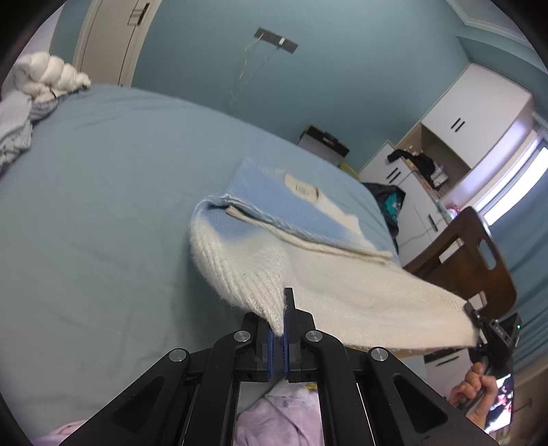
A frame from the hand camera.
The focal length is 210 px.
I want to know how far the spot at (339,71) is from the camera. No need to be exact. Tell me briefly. I'd estimate 1236 mm.
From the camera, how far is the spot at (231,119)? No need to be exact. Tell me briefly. 790 mm from the camera.
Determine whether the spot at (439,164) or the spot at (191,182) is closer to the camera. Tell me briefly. The spot at (191,182), I think.
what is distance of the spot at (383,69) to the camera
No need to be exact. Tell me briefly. 1162 mm from the camera.
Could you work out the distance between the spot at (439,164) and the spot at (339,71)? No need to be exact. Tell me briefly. I'd say 1219 mm.
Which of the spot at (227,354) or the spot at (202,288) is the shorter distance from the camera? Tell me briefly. The spot at (227,354) is in front.
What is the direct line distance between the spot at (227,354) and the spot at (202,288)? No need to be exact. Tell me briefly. My estimate is 304 mm.
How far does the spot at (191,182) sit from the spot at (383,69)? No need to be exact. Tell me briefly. Estimated: 1795 mm.
